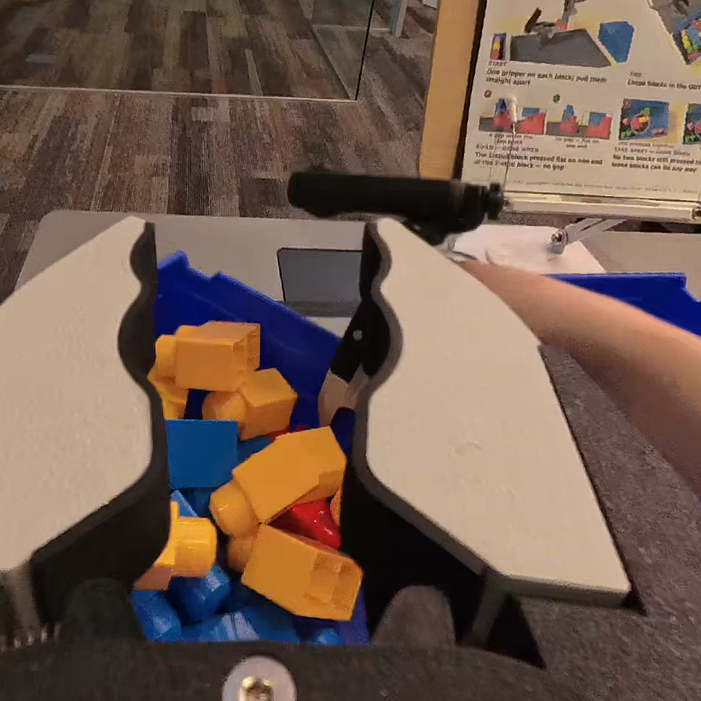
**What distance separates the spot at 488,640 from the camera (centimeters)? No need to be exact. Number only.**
7

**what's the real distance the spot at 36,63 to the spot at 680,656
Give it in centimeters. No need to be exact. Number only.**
350

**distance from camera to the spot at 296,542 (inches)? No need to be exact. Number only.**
13

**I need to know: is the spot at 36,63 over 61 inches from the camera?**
Yes.

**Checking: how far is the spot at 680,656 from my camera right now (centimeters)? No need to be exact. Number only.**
7

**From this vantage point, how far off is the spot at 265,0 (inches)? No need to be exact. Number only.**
167

